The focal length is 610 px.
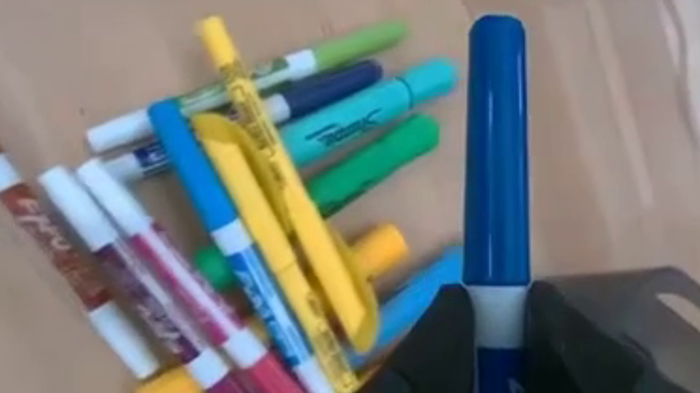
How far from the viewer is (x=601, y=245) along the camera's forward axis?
0.327m

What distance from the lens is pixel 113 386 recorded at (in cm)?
23.2

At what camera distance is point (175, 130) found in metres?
0.221

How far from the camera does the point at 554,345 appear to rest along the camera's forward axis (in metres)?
0.078

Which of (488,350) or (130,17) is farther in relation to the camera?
(130,17)

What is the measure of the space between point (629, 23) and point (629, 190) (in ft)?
0.324

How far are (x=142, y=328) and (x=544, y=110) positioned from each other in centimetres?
21.8

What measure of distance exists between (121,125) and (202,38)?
0.139 ft

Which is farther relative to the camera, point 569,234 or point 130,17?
point 569,234

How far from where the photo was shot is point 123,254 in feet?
0.716

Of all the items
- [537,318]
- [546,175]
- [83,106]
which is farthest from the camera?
[546,175]

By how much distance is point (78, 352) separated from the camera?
0.752ft

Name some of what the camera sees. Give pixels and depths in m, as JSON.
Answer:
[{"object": "blue capped marker pen", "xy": [495, 168], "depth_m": 0.102}]

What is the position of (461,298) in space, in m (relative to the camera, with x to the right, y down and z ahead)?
(0.018, 0.016, 0.095)

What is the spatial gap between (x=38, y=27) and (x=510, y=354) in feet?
0.686

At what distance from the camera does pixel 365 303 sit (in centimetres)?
24.5

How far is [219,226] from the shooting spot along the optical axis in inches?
8.86

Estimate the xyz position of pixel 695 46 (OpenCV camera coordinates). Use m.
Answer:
(0.220, -0.097, 0.364)
